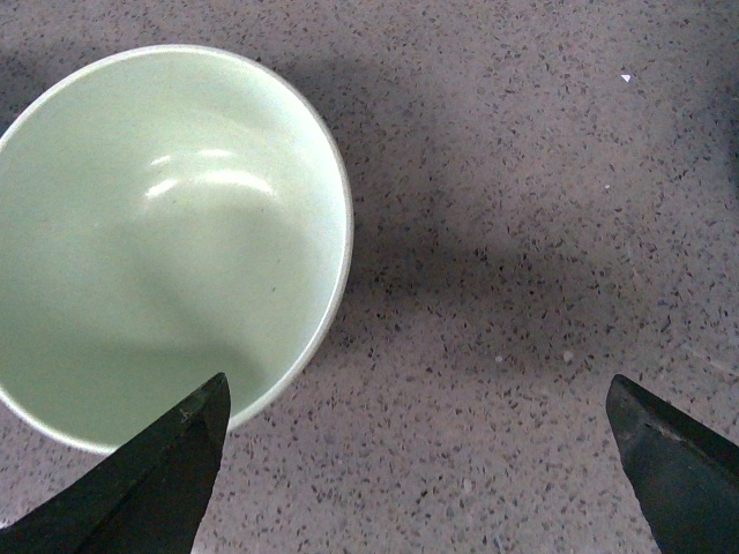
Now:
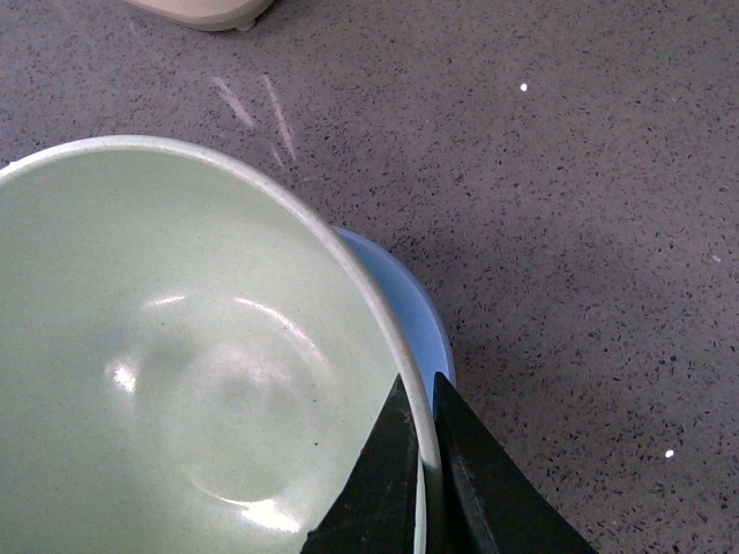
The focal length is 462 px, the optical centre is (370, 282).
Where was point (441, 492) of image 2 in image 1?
on the gripper
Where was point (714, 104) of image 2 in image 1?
out of view
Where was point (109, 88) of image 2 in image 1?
out of view
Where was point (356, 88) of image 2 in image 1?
out of view
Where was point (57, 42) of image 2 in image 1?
out of view
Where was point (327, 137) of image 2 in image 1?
out of view
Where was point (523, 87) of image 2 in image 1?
out of view
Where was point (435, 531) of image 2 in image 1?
on the gripper
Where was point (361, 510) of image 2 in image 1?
on the gripper
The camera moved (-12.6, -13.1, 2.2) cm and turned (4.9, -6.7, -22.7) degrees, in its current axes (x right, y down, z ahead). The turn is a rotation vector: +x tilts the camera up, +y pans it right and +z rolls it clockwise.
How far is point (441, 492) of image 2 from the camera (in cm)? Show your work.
In image 1: it moves with the camera, so can't triangulate
Depth ≈ 7.7 cm
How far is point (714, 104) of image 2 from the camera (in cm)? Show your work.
In image 1: out of view, so can't triangulate
Depth ≈ 24.1 cm
